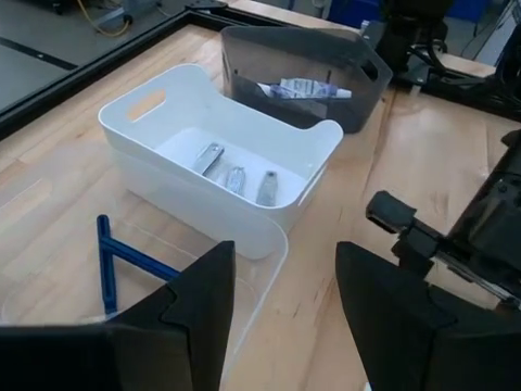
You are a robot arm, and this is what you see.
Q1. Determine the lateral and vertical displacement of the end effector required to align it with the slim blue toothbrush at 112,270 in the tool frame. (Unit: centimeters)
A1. left 12.6 cm, down 9.5 cm

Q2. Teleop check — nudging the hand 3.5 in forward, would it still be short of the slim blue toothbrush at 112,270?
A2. yes

